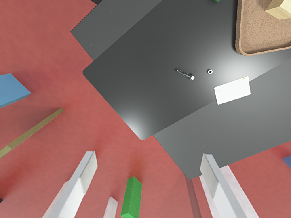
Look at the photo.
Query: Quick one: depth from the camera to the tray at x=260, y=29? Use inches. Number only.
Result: 12.6
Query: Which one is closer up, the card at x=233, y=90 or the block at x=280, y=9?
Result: block
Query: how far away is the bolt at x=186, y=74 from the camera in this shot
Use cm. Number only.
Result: 36.6
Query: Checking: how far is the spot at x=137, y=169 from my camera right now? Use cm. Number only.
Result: 180.6
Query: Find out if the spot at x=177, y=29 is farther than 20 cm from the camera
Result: yes
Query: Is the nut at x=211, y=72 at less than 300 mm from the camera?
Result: no
